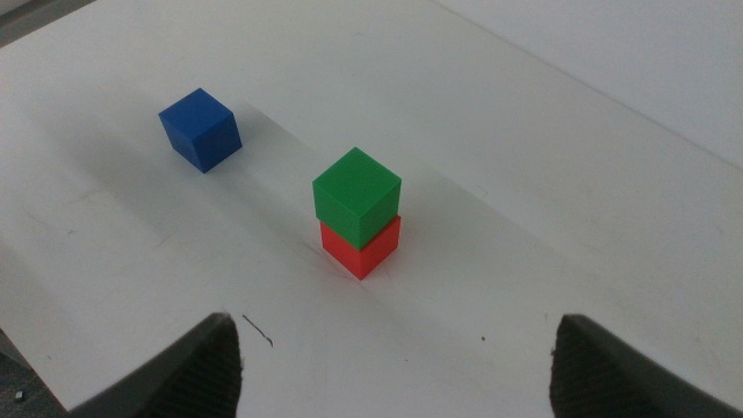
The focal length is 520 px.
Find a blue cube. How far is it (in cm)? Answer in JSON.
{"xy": [200, 125], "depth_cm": 49.3}
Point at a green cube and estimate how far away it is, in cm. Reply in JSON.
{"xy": [356, 186], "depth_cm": 40.4}
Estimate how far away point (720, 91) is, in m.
0.526
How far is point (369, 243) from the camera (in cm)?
44.1
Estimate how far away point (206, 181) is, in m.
0.524
